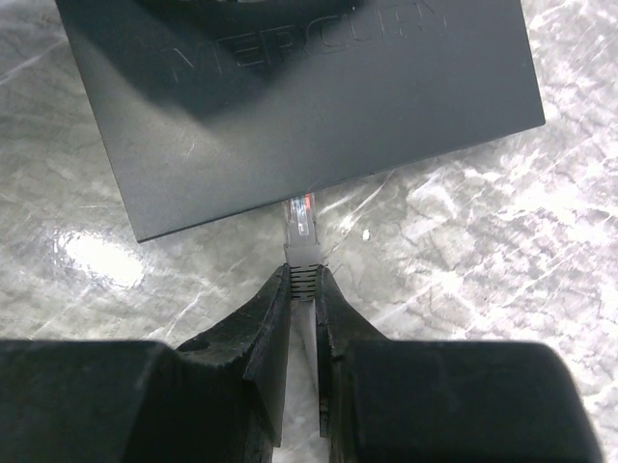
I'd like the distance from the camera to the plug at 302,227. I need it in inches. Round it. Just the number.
5
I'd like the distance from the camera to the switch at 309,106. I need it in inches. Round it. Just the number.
5
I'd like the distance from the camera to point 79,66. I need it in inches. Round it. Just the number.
4
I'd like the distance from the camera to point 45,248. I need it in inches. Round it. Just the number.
5
